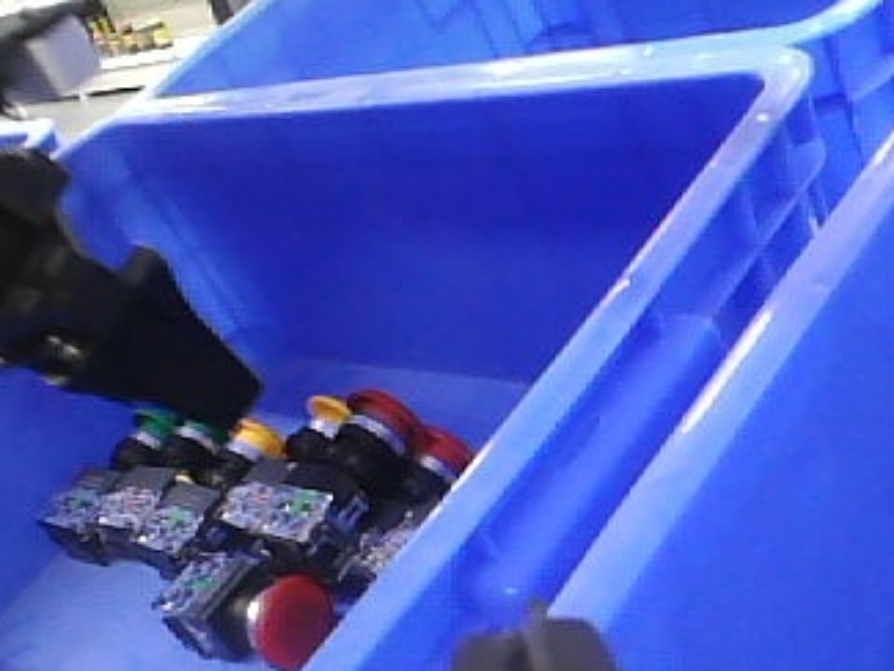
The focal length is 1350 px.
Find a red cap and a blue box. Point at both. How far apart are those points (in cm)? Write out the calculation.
Red cap: pixel (295, 622), depth ≈ 55.0 cm
Blue box: pixel (526, 246), depth ≈ 56.4 cm
Gap in the image plane ≈ 18.1 cm
Depth gap = 56.4 - 55.0 = 1.4 cm
Total distance = sqrt(gap in the image plane^2 + depth gap^2) = sqrt(18.1^2 + 1.4^2) = 18.2 cm
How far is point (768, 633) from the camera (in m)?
0.314
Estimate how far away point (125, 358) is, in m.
0.463
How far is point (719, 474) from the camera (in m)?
0.295
